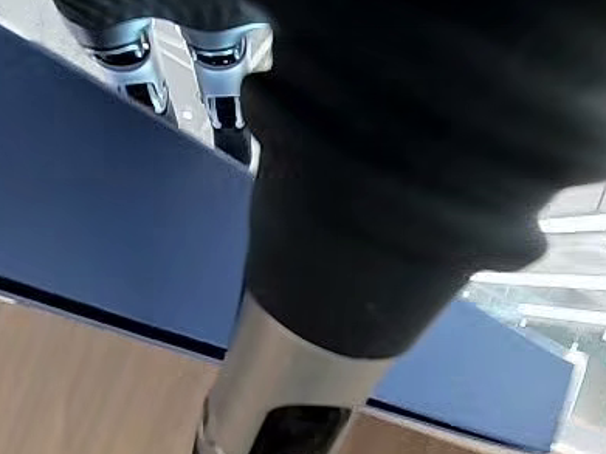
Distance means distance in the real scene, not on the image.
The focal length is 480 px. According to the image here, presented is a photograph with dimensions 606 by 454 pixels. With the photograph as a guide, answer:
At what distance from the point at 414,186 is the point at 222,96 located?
0.098 m

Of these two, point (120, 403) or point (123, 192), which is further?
point (120, 403)

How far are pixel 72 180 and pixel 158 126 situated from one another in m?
0.021

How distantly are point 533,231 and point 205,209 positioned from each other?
0.208ft

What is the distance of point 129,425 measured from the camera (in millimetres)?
494

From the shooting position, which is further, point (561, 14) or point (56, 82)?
point (56, 82)

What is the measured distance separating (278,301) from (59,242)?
49 millimetres

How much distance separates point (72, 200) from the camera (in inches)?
3.73

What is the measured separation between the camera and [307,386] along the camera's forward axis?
0.084 m

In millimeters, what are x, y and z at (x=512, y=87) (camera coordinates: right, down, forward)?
(22, -15, 55)

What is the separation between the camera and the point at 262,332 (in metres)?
0.082

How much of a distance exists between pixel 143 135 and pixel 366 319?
0.059 m

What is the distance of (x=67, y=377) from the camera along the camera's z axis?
47.2 centimetres

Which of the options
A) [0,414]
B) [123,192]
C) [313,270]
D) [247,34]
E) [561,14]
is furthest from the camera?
[0,414]

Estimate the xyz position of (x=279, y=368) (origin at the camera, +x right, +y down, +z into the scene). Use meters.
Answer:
(-0.004, 0.025, 0.083)

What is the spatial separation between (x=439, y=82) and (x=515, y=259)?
0.030 meters

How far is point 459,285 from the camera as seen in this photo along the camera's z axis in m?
0.076

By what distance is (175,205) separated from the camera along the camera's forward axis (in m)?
0.102

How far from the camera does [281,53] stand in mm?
63

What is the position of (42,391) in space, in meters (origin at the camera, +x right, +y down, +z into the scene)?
(-0.268, 0.169, 0.463)

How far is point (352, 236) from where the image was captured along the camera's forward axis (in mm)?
67

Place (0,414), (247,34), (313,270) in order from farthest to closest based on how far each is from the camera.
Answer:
(0,414), (247,34), (313,270)

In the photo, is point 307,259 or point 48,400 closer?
point 307,259
